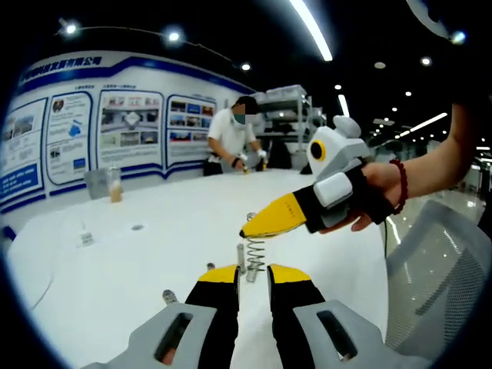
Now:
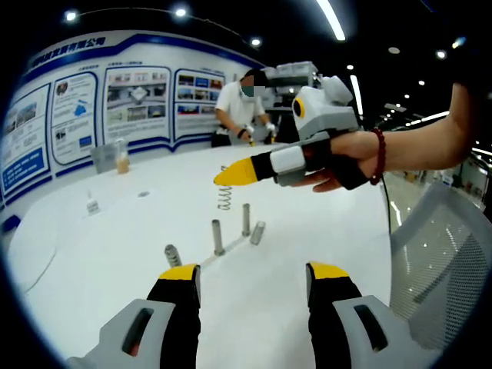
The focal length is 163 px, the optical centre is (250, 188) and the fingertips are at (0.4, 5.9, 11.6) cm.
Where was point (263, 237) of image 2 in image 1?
[258, 274]
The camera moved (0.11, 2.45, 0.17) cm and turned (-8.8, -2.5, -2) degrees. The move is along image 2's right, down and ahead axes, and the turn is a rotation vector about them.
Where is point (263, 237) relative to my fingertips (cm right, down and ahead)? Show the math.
Same point in image 1: (258, 274)
Lens distortion: small
With the camera's turn undone = (258, 274) rotated by (8.8, 2.5, 2) degrees = (262, 245)
Parallax in y = 245 − 237 = 8 px, too small to triangulate
Estimated depth ≈ 27.3 cm
Right of the camera ≈ 2.2 cm
Down from the camera ≈ 8.5 cm
Offset = (right, down, depth) − fingertips = (2.2, 8.5, 27.3) − (0.4, 5.9, 11.6) = (1.8, 2.6, 15.7) cm
Is that point where the fingertips would close? no
